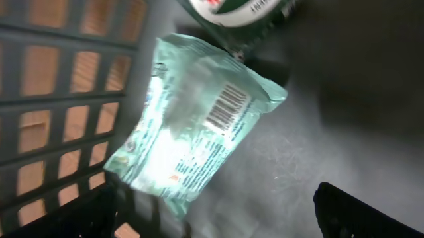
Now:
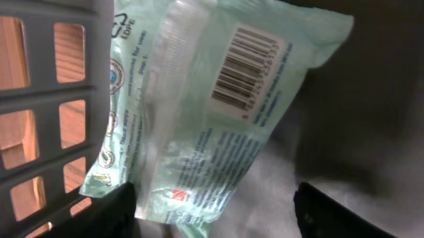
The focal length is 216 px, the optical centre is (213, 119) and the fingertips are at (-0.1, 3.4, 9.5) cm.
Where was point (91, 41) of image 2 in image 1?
[132, 67]
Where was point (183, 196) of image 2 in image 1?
[176, 178]
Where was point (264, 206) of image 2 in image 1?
[229, 197]
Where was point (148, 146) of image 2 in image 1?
[160, 142]
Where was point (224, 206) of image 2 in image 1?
[202, 188]
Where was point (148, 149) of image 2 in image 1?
[159, 144]
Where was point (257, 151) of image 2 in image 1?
[227, 155]
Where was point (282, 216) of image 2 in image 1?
[240, 205]
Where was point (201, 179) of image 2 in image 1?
[190, 168]
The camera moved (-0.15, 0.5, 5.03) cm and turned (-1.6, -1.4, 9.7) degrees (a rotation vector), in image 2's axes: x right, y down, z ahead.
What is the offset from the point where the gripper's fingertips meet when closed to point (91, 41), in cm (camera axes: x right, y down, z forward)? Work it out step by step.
In image 1: (132, 67)
Lens distortion: small
Without the rotation = (132, 67) rotated by (1.6, 1.4, -9.7) degrees = (129, 75)
Shift in x = 129 - 91 = 38 px
Pixels from centre = 129 - 213 = -84 px
Depth = (focal length * move right - pixels from centre * move ahead) / shift = (216 * (-0.15) - (-84) * 5.03) / 38 = (-32.4 - (-422.52)) / 38 = 390.12 / 38 = 10.3 cm
Right of the camera = (x - centre x) * depth / focal length = (91 - 213) * 10.3 / 216 = -5.8 cm
Down from the camera = (y - centre y) * depth / focal length = (41 - 119) * 10.3 / 216 = -3.7 cm
Offset = (right, down, depth) - fingertips = (-5.8, -3.7, 10.3) - (-0.1, 3.4, 9.5) = (-5.7, -7.1, 0.8) cm
Would closing now pinch that exact spot? no
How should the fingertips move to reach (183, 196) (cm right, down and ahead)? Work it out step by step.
In image 1: (176, 178)
Lens distortion: small
Without the rotation = (176, 178) rotated by (1.6, 1.4, -9.7) degrees = (191, 176)
Shift in y = 176 - 196 = -20 px
Pixels from centre = 176 - 119 = 57 px
Depth = (focal length * move down - pixels from centre * move ahead) / shift = (216 * 0.5 - 57 * 5.03) / (-20) = (108 - 286.71) / (-20) = -178.71 / (-20) = 8.9 cm
Right of the camera = (x - centre x) * depth / focal length = (183 - 213) * 8.9 / 216 = -1.2 cm
Down from the camera = (y - centre y) * depth / focal length = (196 - 119) * 8.9 / 216 = 3.2 cm
Offset = (right, down, depth) - fingertips = (-1.2, 3.2, 8.9) - (-0.1, 3.4, 9.5) = (-1.1, -0.2, -0.6) cm
Would closing now pinch that exact spot? yes
